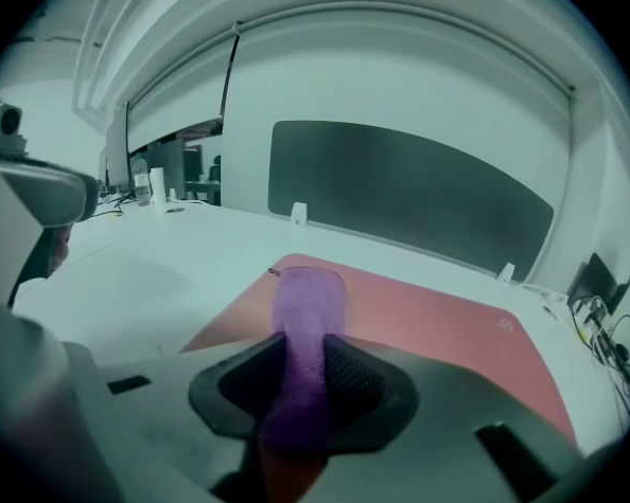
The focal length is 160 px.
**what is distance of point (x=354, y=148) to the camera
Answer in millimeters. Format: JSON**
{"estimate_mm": 299}

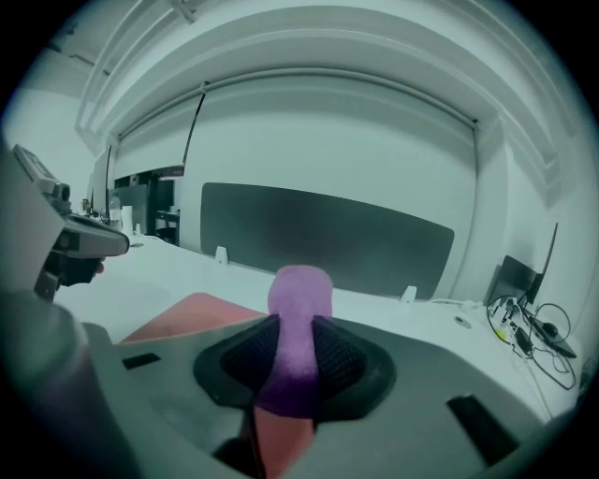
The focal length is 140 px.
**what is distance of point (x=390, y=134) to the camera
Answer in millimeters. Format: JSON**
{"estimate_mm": 493}

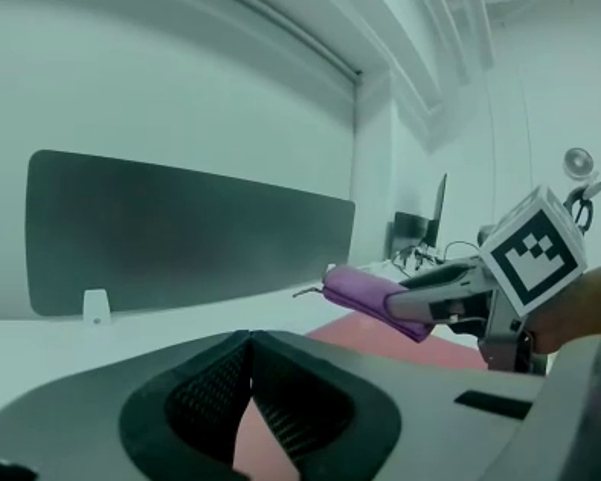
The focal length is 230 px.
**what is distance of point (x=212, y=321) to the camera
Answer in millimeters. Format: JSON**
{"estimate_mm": 361}

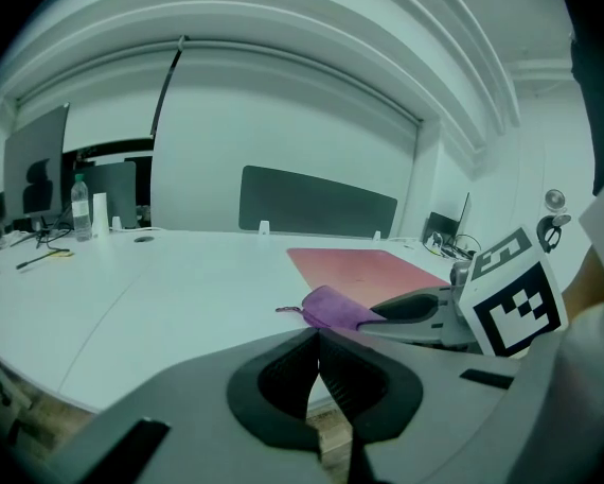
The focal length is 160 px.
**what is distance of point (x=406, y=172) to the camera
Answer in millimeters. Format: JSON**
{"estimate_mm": 1101}

